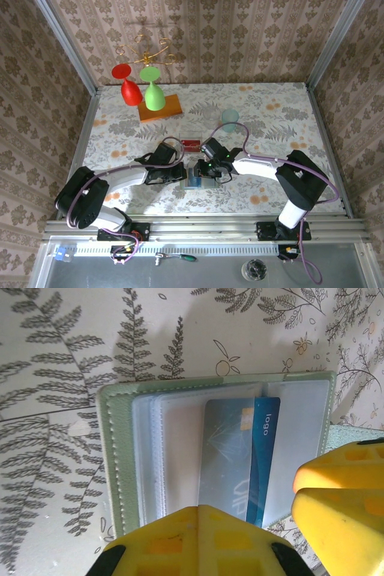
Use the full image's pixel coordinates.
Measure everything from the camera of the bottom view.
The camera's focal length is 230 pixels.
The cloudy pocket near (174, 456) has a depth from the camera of 0.10 meters.
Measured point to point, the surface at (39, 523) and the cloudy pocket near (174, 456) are 0.05 meters apart.
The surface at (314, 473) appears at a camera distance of 0.11 meters.
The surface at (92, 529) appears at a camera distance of 0.09 meters.
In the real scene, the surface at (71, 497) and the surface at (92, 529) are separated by 0.02 meters, point to point.
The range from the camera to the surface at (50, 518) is 0.08 meters.
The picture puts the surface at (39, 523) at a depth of 0.08 meters.
